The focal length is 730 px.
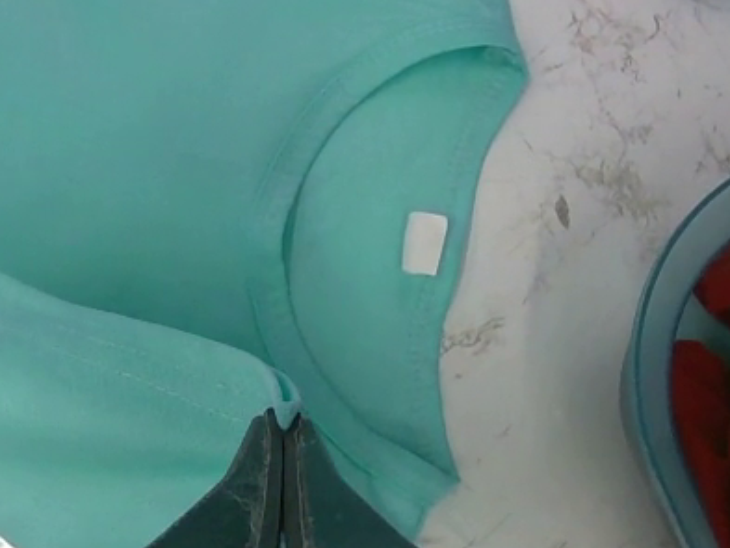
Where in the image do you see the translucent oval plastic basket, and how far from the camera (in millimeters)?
(649, 372), 216 millimeters

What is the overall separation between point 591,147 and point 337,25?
12.0cm

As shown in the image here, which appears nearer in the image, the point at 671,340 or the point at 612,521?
the point at 671,340

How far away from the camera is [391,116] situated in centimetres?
31.5

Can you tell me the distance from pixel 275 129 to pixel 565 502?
0.190m

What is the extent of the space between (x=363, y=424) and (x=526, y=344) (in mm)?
73

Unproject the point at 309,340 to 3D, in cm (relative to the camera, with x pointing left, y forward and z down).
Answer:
(2.2, 28.7, 2.7)

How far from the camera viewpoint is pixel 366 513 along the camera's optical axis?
0.094m

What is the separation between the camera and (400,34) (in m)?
0.324

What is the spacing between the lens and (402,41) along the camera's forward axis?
12.73 inches

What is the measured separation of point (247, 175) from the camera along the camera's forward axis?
0.301 meters

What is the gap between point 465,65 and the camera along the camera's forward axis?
1.061 feet

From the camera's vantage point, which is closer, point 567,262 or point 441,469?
point 441,469

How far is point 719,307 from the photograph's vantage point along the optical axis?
0.846ft

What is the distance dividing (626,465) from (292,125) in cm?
19.2

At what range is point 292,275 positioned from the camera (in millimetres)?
293

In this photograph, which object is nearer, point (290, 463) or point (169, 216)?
point (290, 463)

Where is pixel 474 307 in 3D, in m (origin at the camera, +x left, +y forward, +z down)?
(-0.044, 0.298, 0.014)
